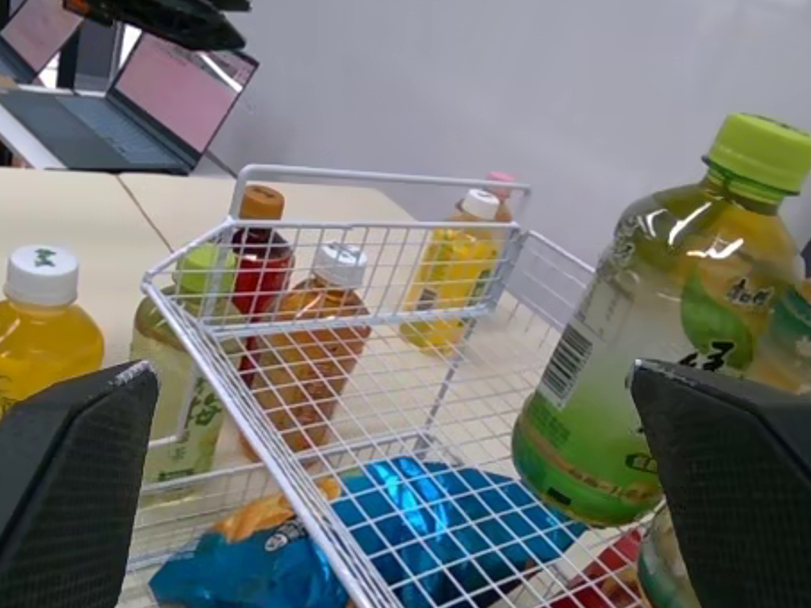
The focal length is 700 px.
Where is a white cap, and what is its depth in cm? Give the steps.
Pixel: (42, 270)
Edges: (8, 275), (77, 275)
Size in pixels = 77 − 8 = 69 px
Physical size ≈ 2.9 cm
Distance = focal length × physical size ÷ size in pixels = 700 × 2.9 ÷ 69 = 29.4 cm
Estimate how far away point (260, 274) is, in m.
0.38
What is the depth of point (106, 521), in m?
0.08
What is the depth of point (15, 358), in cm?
30.4
